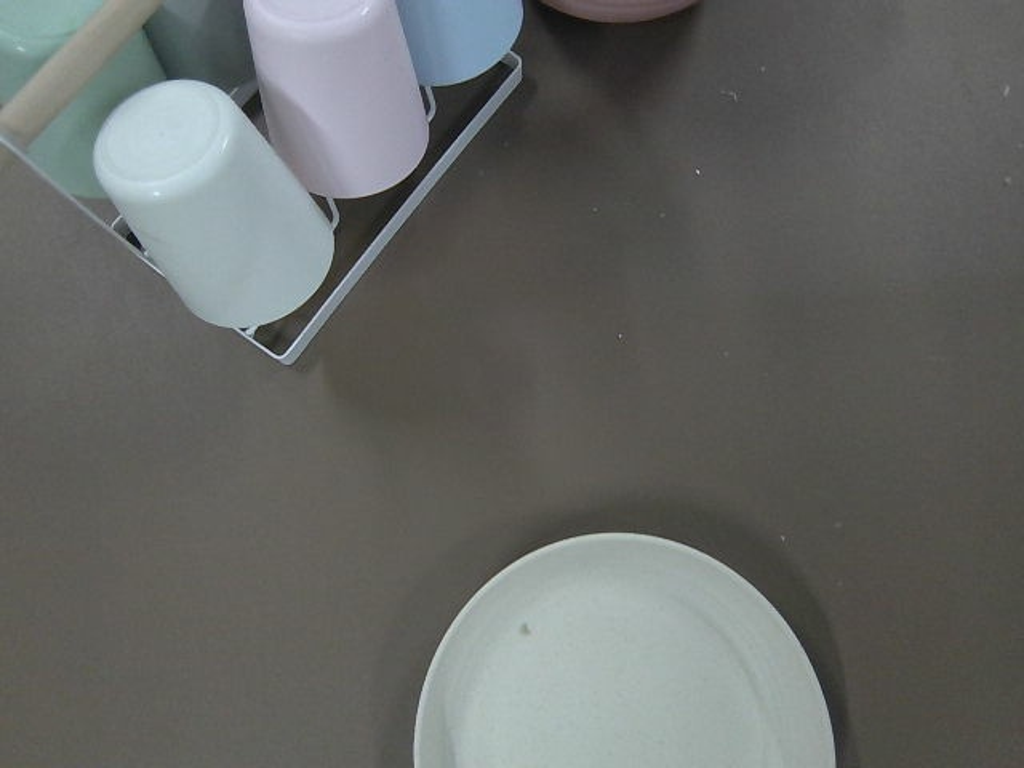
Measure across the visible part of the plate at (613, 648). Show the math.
True size ≈ 18.0 cm
Edge pixels: (437, 650), (802, 650)
Size in pixels = 802 - 437 = 365 px
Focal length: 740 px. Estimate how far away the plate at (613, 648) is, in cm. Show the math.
Distance from the camera = focal length · true size / size in pixels = 740 · 18.0 / 365 = 36.5 cm
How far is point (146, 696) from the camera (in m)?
0.386
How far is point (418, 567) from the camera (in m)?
0.398
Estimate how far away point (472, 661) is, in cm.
37.9
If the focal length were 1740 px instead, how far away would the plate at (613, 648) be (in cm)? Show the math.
Distance from the camera = focal length · true size / size in pixels = 1740 · 18.0 / 365 = 85.8 cm
